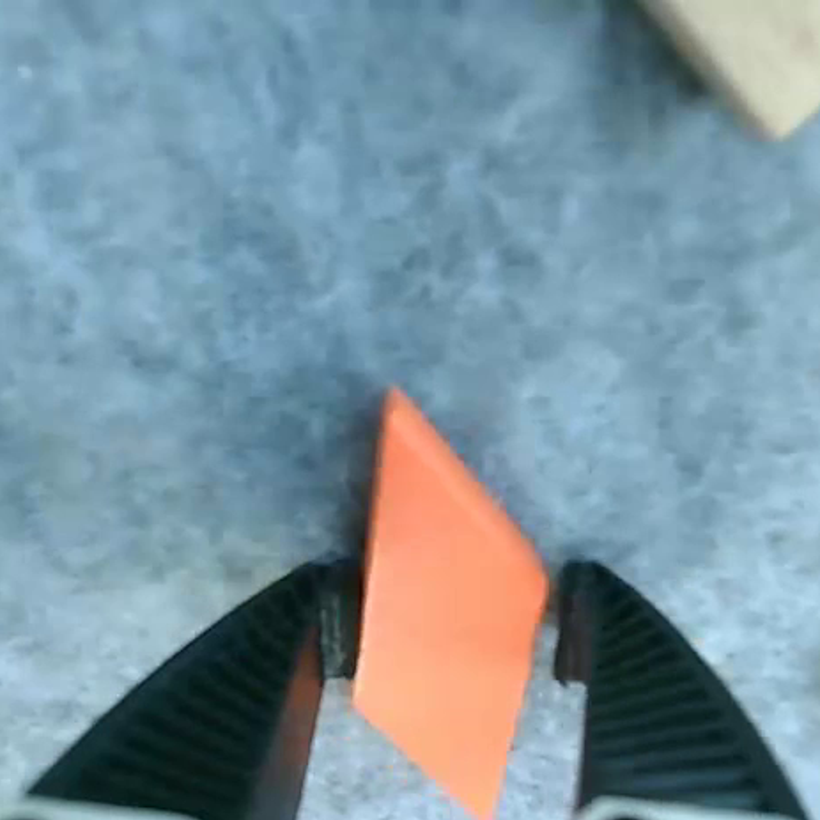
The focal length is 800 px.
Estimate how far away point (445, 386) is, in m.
0.117
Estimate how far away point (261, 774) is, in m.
0.085
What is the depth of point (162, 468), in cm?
12.5
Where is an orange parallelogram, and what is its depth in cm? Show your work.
Position in the image: (438, 532)
Edge pixels: (363, 595), (542, 619)
Size in the image = √((542 - 363)² + (619 - 595)²) = 181 px
Actual size ≈ 2.9 cm
Distance from the camera = focal length × actual size / size in the image = 800 × 2.9 / 181 = 12.8 cm
